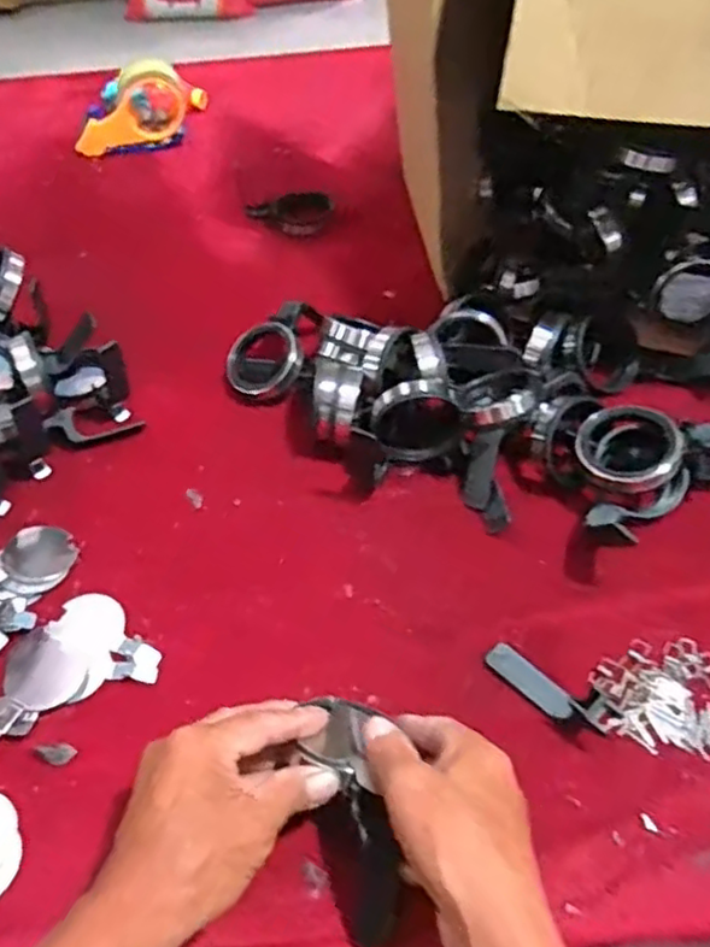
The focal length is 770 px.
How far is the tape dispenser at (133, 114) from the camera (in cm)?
107.7
